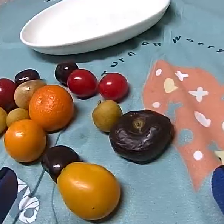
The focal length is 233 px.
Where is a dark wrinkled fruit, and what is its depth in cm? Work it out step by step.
Position in the image: (141, 135)
Edges: (123, 158), (159, 113)
Size in the image = sqrt((159 - 123)^2 + (158 - 113)^2) = 58 px
Actual size: about 4.4 cm
Distance = focal length * actual size / size in the image = 233 * 4.4 / 58 = 17.7 cm
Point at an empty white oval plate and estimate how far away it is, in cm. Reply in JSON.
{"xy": [95, 19], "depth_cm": 40.1}
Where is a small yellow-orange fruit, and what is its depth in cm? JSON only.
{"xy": [89, 190], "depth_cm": 13.4}
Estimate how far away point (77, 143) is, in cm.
20.1
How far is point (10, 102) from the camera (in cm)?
25.1
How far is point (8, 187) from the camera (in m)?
0.094
